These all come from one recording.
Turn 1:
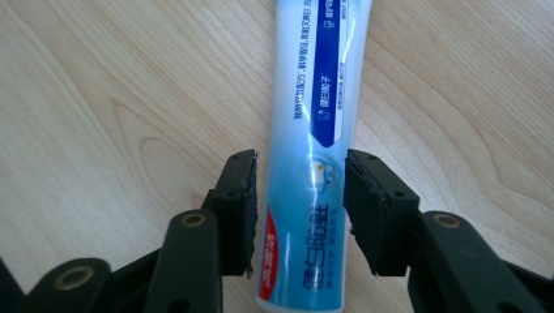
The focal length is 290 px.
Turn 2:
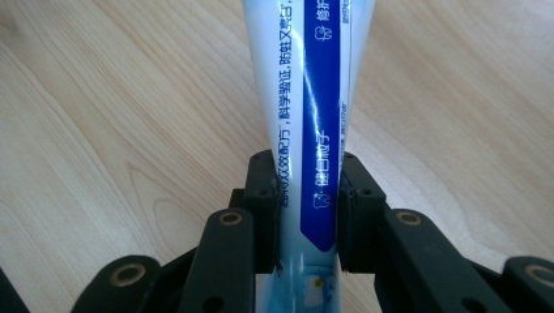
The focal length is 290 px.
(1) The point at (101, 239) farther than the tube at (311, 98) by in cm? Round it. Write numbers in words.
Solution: Ten centimetres
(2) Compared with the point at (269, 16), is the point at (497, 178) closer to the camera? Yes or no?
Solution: No
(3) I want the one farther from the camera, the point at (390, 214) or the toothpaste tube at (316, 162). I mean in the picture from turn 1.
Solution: The toothpaste tube at (316, 162)
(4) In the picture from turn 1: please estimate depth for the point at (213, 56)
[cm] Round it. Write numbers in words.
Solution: Sixteen centimetres
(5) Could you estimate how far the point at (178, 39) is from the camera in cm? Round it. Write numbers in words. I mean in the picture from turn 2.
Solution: Twenty centimetres
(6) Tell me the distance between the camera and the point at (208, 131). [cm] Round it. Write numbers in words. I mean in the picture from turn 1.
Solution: Sixteen centimetres
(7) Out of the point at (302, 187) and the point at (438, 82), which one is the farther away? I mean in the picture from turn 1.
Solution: The point at (438, 82)
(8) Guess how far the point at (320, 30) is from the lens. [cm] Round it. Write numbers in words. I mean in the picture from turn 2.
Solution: Eight centimetres
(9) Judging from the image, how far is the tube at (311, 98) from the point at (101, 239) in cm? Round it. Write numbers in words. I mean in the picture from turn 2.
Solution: Seventeen centimetres
